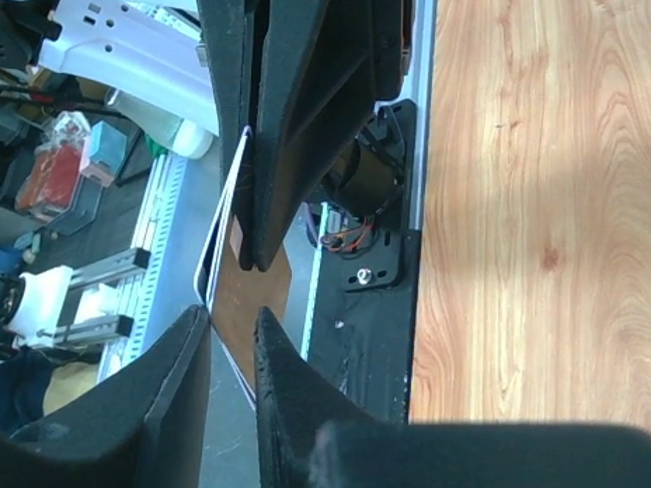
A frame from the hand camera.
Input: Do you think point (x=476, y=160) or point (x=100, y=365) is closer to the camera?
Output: point (x=476, y=160)
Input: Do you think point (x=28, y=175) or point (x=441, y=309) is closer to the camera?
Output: point (x=441, y=309)
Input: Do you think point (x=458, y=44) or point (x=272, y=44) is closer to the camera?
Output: point (x=272, y=44)
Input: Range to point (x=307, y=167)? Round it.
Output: about 19 cm
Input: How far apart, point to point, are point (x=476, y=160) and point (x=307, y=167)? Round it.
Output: about 38 cm
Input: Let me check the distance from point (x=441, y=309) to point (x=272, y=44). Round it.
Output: about 38 cm
